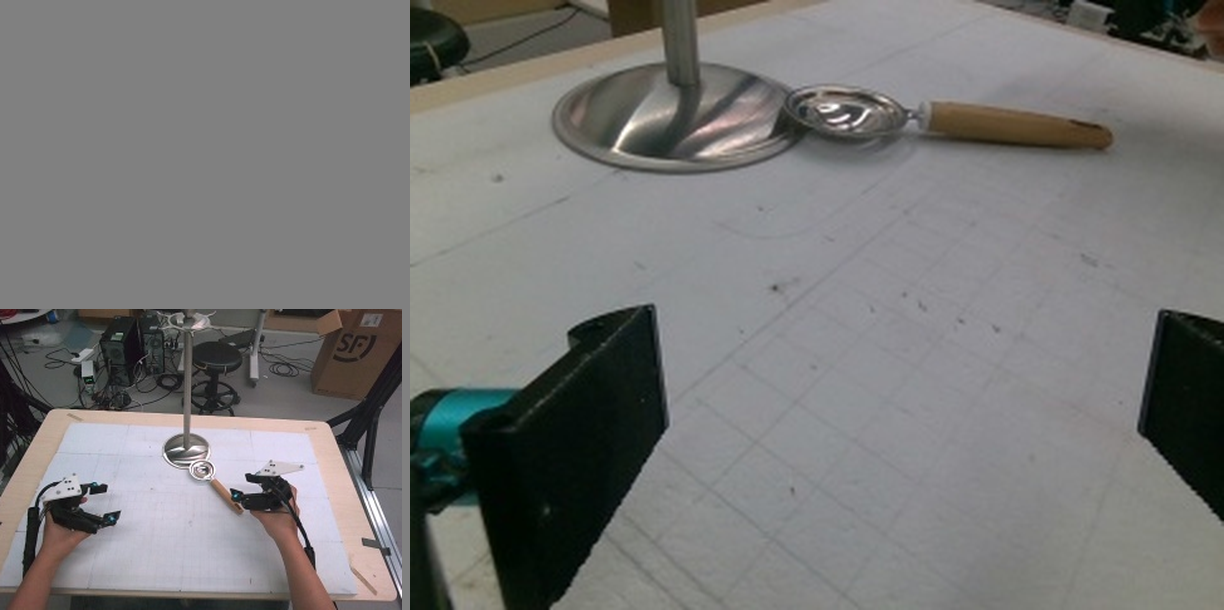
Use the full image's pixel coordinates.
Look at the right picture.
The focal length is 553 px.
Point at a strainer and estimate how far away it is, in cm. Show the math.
Pixel: (945, 120)
Endpoints: (785, 106), (1111, 138)
Size in the image = √((1111 − 785)² + (138 − 106)²) = 328 px
Real size ≈ 20.5 cm
Depth = focal length × real size ÷ size in the image = 553 × 20.5 ÷ 328 = 34.6 cm
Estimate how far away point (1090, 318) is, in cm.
22.6
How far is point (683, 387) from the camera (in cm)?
17.8
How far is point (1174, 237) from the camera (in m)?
0.28
